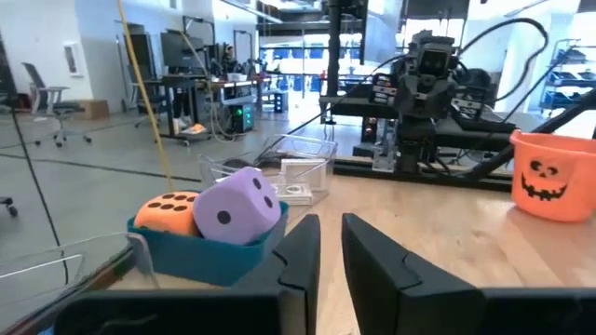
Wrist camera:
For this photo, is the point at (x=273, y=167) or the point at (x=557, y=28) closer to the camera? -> point at (x=273, y=167)
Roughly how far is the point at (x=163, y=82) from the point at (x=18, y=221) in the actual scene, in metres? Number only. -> 2.63
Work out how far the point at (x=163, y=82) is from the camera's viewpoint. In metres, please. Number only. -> 4.32
